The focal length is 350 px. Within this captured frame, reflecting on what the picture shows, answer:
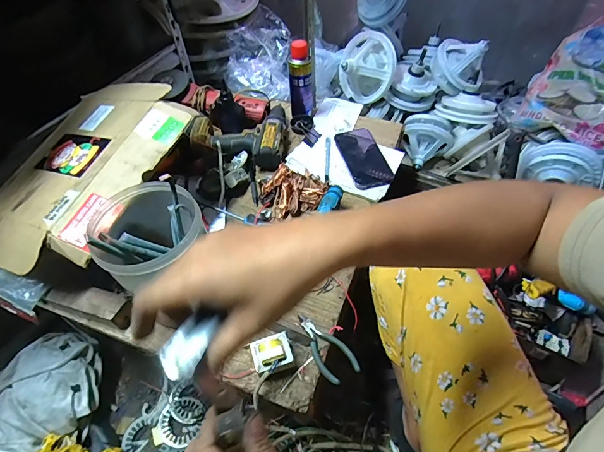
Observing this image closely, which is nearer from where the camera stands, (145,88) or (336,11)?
(145,88)

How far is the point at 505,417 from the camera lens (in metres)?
0.42

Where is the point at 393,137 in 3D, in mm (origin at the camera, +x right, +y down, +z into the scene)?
(208, -200, 799)

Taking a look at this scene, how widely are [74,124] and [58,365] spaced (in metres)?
0.48

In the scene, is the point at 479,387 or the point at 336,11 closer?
the point at 479,387

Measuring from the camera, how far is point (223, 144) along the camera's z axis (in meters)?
0.72

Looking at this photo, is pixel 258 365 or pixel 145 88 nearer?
pixel 258 365

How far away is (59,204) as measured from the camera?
494mm

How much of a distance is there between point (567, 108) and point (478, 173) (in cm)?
21.3

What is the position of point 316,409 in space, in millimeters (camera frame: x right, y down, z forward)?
(31, 381, 729)

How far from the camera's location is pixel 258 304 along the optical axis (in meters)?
0.22

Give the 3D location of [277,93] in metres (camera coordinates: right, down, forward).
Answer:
(-0.065, -0.355, 0.942)

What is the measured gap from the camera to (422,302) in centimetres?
47.8

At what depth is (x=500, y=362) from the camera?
44.3cm

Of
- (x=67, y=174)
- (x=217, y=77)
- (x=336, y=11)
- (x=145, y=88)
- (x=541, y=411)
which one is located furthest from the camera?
(x=336, y=11)

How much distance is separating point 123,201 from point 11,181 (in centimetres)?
26.2

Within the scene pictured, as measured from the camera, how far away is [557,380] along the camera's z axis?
29.14 inches

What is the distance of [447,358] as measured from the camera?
45.6 cm

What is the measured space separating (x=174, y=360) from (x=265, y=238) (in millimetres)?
96

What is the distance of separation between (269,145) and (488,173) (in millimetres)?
555

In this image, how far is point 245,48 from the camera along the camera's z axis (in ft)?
3.48

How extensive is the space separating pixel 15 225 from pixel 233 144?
1.267 feet

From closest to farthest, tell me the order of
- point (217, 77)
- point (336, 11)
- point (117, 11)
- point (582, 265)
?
point (582, 265) < point (117, 11) < point (217, 77) < point (336, 11)
